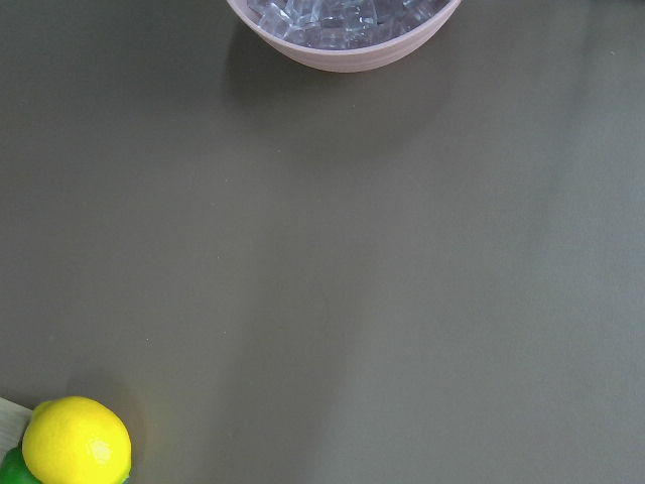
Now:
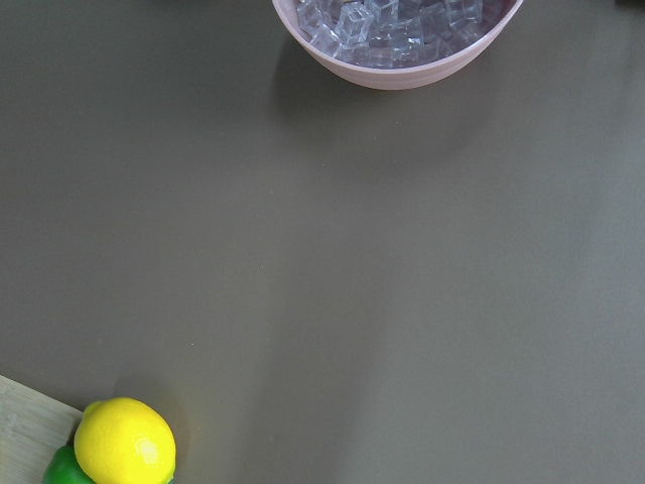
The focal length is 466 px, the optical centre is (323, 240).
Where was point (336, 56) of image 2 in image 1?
[285, 38]
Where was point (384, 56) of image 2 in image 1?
[337, 37]
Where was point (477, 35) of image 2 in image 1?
[430, 14]
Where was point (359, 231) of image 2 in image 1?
[316, 219]
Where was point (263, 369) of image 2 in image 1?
[220, 363]
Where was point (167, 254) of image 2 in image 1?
[119, 247]
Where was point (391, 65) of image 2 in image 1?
[344, 45]
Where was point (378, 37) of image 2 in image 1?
[330, 17]
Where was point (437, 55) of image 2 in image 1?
[391, 36]
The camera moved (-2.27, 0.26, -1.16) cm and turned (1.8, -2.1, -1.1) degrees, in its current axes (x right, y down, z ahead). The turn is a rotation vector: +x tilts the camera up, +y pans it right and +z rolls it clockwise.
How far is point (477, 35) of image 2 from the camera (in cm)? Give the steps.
Same point in image 1: (430, 14)
Lens distortion: small
With the camera's turn undone = (430, 14) rotated by (-1.8, 2.1, 1.1) degrees = (451, 32)
Disparity in x = 451 − 477 = -26 px
Pixels from centre = 451 − 323 = 128 px
Depth = (focal length × move right − pixels from centre × move ahead) ÷ disparity = (466 × (-2.27) − 128 × (-1.16)) ÷ (-26) = (-1057.82 − (-148.48)) ÷ (-26) = -909.34 ÷ (-26) = 35.0 cm
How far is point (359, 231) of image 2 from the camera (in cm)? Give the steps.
Same point in image 1: (316, 219)
Lens distortion: small
With the camera's turn undone = (316, 219) rotated by (-1.8, 2.1, 1.1) degrees = (333, 234)
Disparity in x = 333 − 359 = -26 px
Pixels from centre = 333 − 323 = 10 px
Depth = (focal length × move right − pixels from centre × move ahead) ÷ disparity = (466 × (-2.27) − 10 × (-1.16)) ÷ (-26) = (-1057.82 − (-11.6)) ÷ (-26) = -1046.22 ÷ (-26) = 40.2 cm
